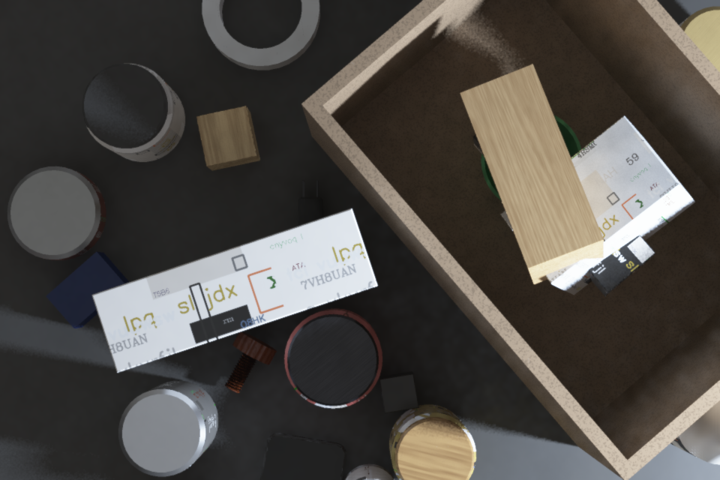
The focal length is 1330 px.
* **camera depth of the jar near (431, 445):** 1.13 m.
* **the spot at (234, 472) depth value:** 1.23 m.
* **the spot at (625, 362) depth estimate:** 1.23 m.
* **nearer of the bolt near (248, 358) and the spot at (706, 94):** The spot at (706, 94).
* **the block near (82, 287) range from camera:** 1.20 m.
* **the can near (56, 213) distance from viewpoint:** 1.20 m.
